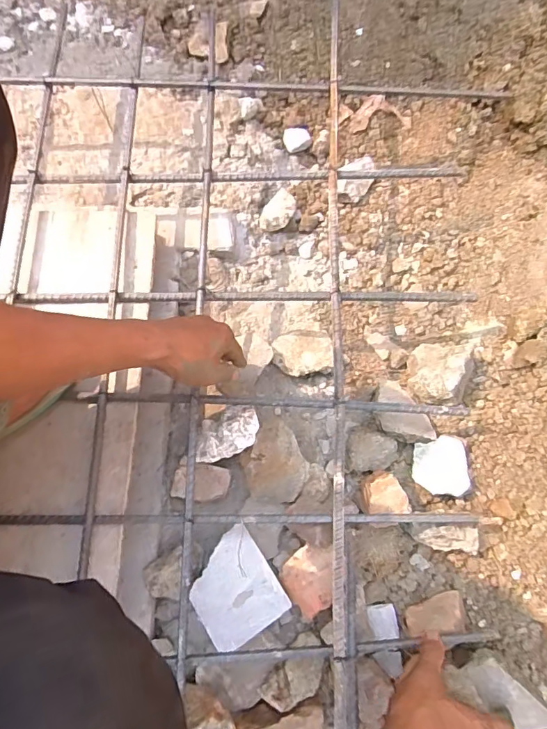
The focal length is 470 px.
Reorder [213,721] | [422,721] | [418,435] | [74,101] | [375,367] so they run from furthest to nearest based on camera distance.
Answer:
[74,101]
[375,367]
[418,435]
[213,721]
[422,721]

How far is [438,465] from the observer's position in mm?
602

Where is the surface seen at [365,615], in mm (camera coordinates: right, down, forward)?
(111, 301, 565)

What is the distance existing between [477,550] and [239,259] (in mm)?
513

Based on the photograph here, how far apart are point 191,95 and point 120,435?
594mm

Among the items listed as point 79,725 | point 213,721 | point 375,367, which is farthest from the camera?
point 375,367

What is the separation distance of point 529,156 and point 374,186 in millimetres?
234

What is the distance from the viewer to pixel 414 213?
29.91 inches

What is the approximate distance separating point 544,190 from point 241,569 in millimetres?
685

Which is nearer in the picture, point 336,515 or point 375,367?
point 336,515

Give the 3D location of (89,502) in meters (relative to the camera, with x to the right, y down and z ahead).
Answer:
(-0.213, 0.160, 0.544)

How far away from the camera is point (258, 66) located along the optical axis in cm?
82.7

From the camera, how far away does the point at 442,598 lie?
55.7 centimetres

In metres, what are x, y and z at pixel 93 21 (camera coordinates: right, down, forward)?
(-0.318, -0.606, 0.831)

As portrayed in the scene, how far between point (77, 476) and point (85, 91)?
2.050 feet

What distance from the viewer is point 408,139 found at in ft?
2.616

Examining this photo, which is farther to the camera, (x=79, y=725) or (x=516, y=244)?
(x=516, y=244)

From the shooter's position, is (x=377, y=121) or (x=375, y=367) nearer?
(x=375, y=367)

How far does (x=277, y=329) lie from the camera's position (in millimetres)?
703

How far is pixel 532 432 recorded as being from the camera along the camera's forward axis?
59.4cm

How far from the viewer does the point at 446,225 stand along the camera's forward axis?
2.432ft

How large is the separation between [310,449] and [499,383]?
0.272 m

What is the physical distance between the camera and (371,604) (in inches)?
22.85
